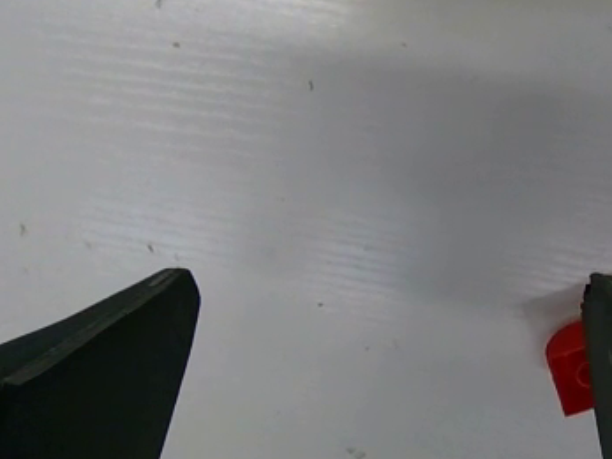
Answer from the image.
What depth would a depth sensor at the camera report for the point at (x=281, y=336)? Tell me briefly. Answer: 0.305 meters, roughly.
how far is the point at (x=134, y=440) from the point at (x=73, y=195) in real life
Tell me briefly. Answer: It comes to 0.183 meters.
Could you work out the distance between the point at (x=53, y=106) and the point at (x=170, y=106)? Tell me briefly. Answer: Close to 0.045 meters.
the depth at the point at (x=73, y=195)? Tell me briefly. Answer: Around 0.291 meters.
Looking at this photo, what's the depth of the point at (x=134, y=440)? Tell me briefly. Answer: Roughly 0.127 meters.
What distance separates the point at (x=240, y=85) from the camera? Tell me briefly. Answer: Approximately 0.267 meters.
